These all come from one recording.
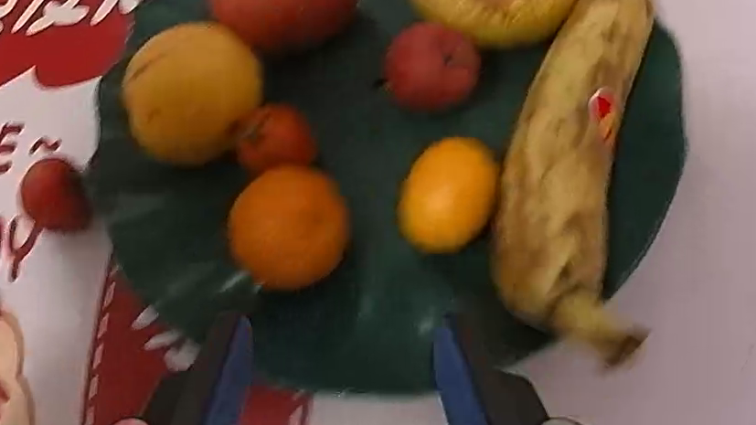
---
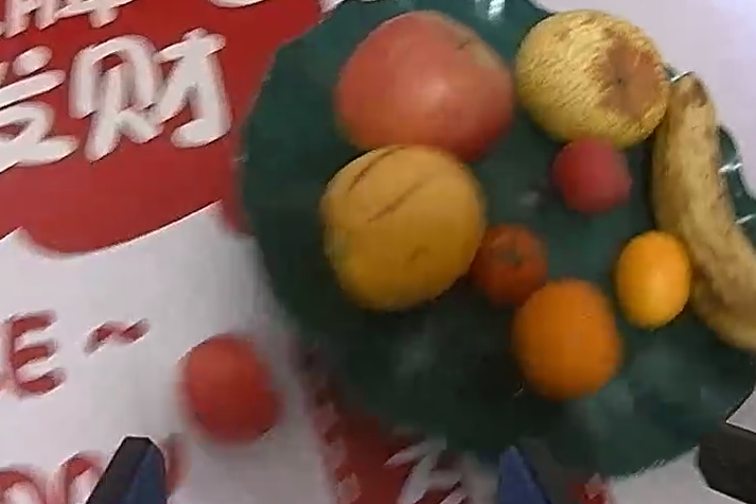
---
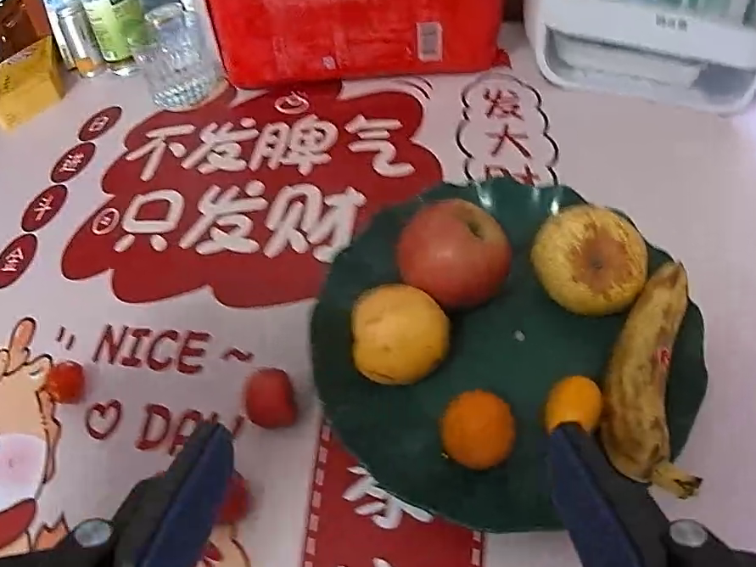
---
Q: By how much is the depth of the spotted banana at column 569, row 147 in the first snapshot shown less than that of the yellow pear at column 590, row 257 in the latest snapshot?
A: 4.7 inches
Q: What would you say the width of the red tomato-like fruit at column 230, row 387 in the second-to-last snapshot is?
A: about 1.2 inches
